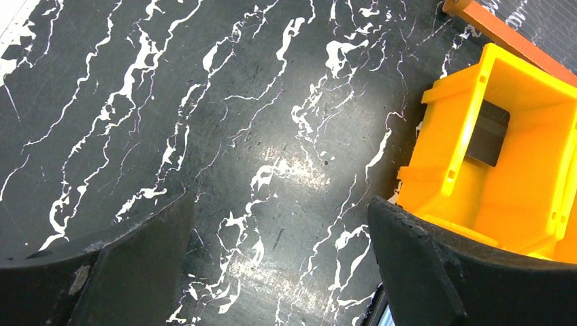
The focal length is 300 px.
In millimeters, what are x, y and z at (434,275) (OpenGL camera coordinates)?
(43, -31, -84)

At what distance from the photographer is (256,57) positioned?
11.53 inches

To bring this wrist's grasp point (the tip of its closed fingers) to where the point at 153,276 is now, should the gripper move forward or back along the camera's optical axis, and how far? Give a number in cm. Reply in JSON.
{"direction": "back", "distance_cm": 4.5}

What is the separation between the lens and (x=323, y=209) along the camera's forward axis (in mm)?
302

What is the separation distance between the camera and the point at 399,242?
108 millimetres

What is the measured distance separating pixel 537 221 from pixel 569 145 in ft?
0.25

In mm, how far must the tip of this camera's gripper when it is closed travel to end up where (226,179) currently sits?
144

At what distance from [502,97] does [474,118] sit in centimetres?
10.0

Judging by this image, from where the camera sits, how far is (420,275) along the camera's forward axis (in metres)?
0.09

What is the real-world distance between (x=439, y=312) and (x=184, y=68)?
0.28m

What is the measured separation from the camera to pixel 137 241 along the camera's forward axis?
0.306 ft

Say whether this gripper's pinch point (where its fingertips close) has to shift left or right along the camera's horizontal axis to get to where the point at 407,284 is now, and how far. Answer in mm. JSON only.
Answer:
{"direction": "right", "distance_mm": 46}

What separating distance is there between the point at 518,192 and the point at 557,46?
0.22 m

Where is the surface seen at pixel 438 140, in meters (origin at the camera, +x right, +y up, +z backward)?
(0.145, 0.024, -0.273)

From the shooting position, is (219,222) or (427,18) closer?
(219,222)

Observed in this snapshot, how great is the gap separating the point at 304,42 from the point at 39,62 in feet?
0.80

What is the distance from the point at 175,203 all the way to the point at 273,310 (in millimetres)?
209

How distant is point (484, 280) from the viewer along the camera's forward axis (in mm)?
63

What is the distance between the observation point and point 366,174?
31.2 cm

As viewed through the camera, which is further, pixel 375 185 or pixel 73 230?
pixel 375 185

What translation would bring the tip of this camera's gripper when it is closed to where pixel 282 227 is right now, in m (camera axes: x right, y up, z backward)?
(0.002, -0.043, -0.144)

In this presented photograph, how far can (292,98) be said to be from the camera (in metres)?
0.30

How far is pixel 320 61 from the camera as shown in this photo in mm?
306

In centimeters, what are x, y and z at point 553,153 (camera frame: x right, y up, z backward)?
(25.7, 1.2, -27.6)

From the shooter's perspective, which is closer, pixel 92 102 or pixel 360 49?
pixel 92 102
